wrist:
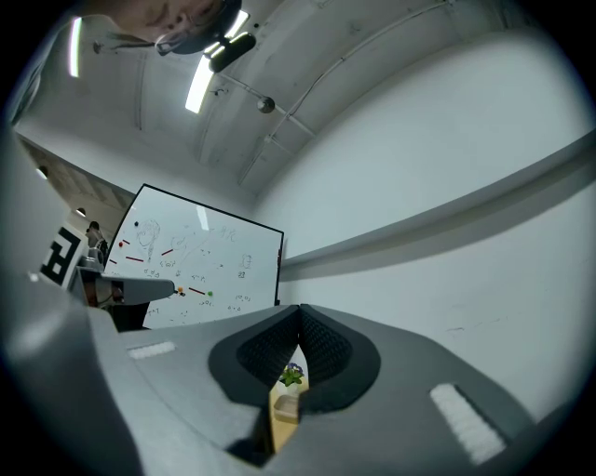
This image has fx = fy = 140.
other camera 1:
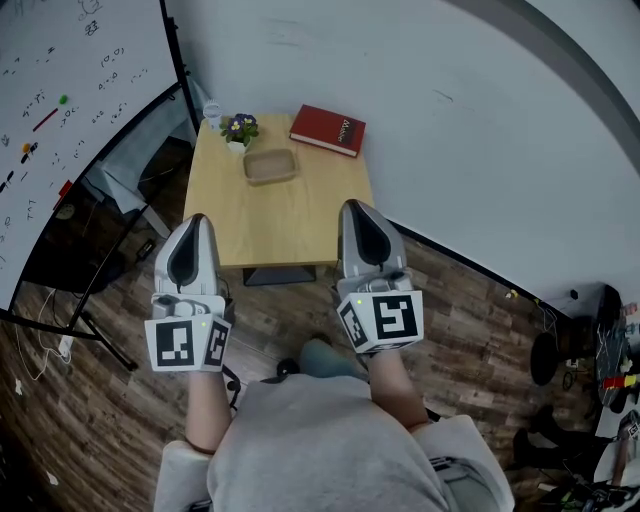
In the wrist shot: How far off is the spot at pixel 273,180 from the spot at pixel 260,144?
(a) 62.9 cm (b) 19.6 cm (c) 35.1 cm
a
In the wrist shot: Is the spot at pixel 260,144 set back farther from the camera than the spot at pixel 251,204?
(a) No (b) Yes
a
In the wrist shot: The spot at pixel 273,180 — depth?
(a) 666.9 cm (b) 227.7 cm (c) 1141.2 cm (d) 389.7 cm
b
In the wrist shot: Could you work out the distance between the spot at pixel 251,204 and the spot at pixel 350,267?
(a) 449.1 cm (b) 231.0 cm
b
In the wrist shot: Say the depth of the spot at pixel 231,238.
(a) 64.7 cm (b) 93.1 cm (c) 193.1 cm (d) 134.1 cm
b
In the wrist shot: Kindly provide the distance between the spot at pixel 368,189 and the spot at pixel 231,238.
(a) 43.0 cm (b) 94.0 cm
b
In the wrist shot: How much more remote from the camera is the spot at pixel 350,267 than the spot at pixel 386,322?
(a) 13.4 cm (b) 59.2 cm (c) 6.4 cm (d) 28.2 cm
d
